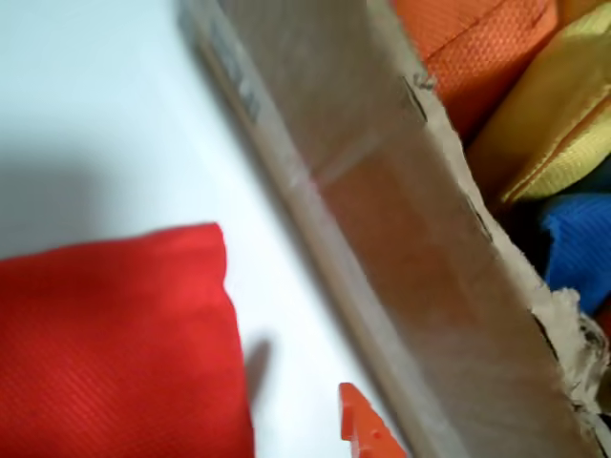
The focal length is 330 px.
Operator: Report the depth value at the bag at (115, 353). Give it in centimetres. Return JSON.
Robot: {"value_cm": 8.8}
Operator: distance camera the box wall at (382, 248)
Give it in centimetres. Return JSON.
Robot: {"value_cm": 8.0}
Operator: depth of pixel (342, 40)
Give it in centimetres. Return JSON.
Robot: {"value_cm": 6.5}
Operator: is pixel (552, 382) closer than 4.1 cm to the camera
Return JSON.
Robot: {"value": false}
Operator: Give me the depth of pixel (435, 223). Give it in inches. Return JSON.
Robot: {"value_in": 2.6}
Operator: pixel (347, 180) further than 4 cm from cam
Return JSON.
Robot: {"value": true}
